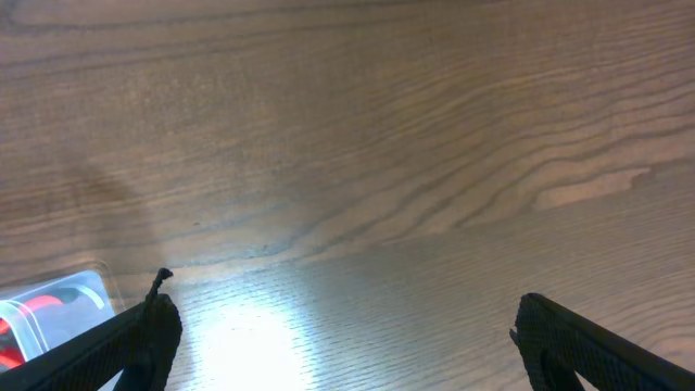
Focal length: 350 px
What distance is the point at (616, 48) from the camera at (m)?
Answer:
0.32 meters
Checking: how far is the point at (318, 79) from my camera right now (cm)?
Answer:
30 centimeters
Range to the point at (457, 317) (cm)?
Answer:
33 centimeters
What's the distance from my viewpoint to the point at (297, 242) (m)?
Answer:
0.31 meters
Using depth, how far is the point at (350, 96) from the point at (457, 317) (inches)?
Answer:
9 inches
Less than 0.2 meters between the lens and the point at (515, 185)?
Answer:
No
